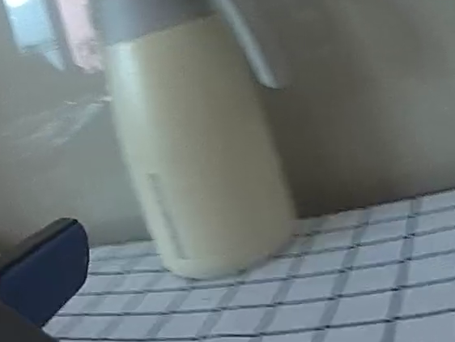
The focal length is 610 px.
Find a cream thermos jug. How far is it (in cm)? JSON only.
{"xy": [184, 57], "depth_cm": 48.6}
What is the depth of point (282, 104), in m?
0.603
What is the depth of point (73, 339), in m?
0.448
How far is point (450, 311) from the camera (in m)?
0.350
